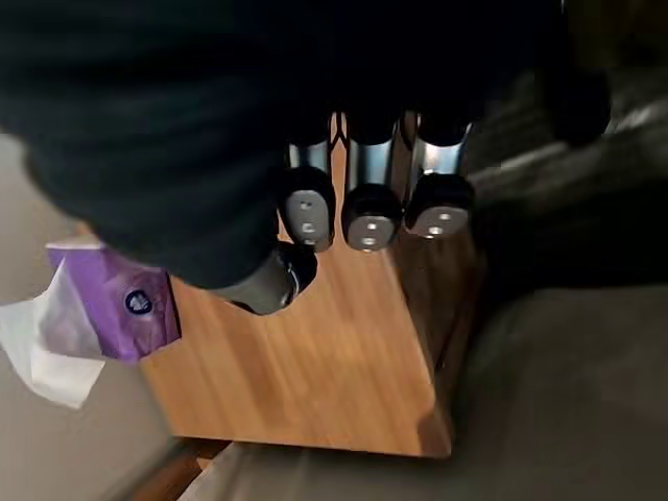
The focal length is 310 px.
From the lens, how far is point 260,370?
468mm

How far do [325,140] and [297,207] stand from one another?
2.1cm

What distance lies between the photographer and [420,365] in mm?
359

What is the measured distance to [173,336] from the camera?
1.605 ft

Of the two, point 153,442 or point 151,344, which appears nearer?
point 151,344

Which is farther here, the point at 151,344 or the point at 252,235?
the point at 151,344

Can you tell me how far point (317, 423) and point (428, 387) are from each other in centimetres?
17.9

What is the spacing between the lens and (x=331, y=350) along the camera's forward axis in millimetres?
404

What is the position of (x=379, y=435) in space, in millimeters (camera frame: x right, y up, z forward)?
(70, -225, 409)

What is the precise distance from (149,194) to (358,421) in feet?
1.395

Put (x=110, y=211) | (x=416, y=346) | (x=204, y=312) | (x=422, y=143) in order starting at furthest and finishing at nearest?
(x=204, y=312), (x=416, y=346), (x=422, y=143), (x=110, y=211)

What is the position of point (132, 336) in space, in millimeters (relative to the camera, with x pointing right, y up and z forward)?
(-269, -103, 438)

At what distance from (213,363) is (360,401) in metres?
0.247

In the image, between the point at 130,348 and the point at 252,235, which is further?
the point at 130,348

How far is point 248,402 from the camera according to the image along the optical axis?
1.640 ft

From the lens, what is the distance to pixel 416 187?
0.327ft

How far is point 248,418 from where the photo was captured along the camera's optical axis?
510mm

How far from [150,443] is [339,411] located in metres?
0.430

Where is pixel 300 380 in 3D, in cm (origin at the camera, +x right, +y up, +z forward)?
(-3.6, -16.5, 44.2)

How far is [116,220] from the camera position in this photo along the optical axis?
0.231 feet

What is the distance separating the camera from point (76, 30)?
0.136 feet

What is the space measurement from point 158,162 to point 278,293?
5.6 centimetres

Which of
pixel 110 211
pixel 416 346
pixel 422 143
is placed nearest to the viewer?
pixel 110 211
